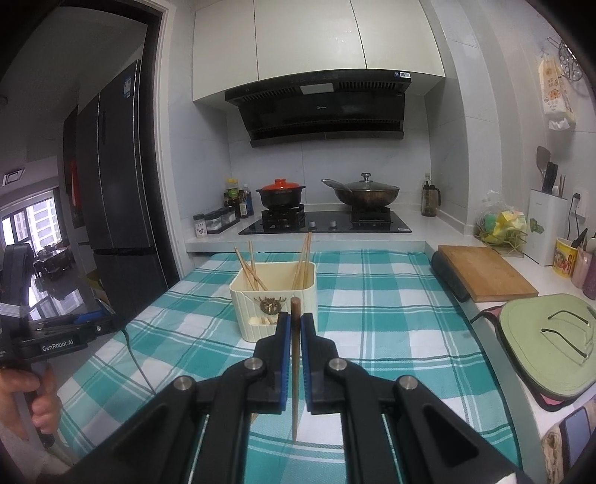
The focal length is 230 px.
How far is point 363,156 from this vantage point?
1.189 m

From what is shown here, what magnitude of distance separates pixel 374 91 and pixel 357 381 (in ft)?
3.995

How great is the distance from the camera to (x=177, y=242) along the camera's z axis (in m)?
0.936

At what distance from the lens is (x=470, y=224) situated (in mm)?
736

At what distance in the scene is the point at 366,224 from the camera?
0.972 meters

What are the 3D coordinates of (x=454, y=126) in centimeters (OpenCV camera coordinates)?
(70.6, -57.9, 69.5)

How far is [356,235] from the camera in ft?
2.773

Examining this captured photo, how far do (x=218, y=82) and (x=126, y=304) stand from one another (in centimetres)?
148.3

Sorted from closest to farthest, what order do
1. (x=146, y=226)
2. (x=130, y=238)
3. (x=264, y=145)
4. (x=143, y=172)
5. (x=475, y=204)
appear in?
(x=475, y=204)
(x=143, y=172)
(x=146, y=226)
(x=130, y=238)
(x=264, y=145)

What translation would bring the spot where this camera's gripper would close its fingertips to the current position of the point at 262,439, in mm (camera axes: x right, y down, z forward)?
(-44, 214, 112)

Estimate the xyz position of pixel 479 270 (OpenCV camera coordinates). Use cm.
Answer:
(47.5, 3.2, 44.6)

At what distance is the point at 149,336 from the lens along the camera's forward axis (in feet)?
1.486

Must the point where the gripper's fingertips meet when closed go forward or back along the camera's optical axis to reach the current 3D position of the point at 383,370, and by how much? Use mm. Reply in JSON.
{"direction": "forward", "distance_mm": 207}

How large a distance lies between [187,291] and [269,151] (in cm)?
100.4

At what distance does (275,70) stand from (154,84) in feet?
1.833

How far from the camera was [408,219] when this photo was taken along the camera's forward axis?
1.038 meters

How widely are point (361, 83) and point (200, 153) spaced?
877 mm

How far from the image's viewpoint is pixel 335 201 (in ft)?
4.371

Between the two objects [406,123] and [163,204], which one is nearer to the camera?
[163,204]

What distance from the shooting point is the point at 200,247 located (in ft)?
3.190

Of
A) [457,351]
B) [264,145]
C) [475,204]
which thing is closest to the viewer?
[457,351]

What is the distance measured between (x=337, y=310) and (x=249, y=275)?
0.722 feet

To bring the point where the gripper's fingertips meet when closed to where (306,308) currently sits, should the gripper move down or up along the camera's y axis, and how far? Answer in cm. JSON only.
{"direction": "down", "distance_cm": 5.4}

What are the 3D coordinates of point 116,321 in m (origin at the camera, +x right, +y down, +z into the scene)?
(-0.189, 0.069, 0.183)

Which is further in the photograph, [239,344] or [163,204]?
[163,204]

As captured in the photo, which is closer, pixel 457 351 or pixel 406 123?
pixel 457 351

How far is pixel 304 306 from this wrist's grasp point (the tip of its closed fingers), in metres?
0.272
